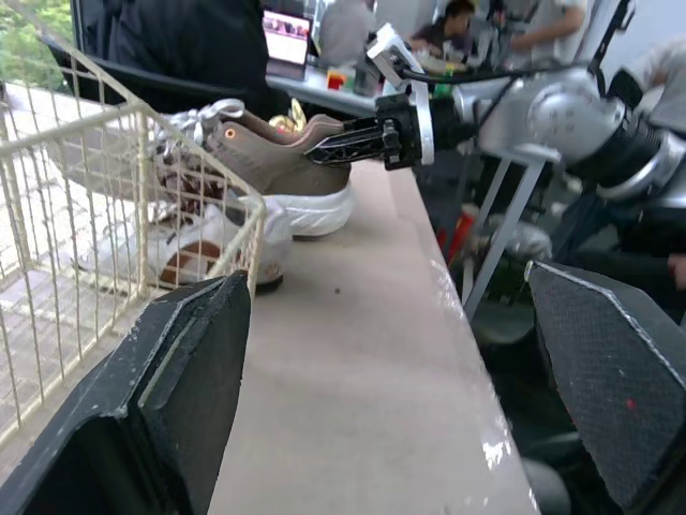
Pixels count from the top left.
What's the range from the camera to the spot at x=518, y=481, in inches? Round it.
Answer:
9 in
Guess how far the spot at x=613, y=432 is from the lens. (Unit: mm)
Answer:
71 mm
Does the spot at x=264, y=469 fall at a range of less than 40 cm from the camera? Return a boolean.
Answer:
true
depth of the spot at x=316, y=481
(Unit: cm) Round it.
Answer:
21 cm
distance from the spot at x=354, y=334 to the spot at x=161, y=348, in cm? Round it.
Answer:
26 cm
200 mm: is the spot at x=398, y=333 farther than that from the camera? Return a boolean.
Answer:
true
